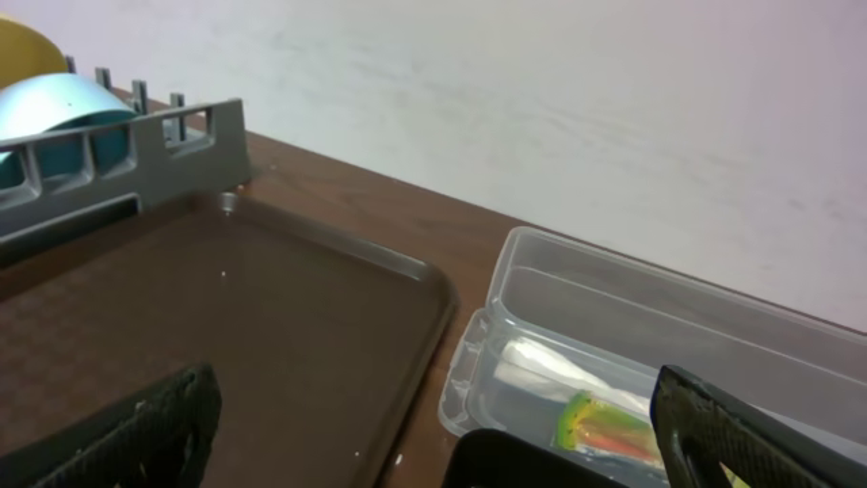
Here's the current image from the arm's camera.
Quick one: lateral offset from the jaws to the dark brown tray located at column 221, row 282? left by 6.9 inches
Quick one: lateral offset from the jaws to the yellow plate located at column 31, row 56? left by 12.1 inches
What is the depth gap between the gripper fingertips and the dark brown tray, along the approach direction only? 9.6 inches
Tell me whether the yellow plate is above or below the gripper axis in the wrist view, and how far. up by 2.4 inches
How far does the hand have to reach forward to get level with the yellow plate? 11.4 inches
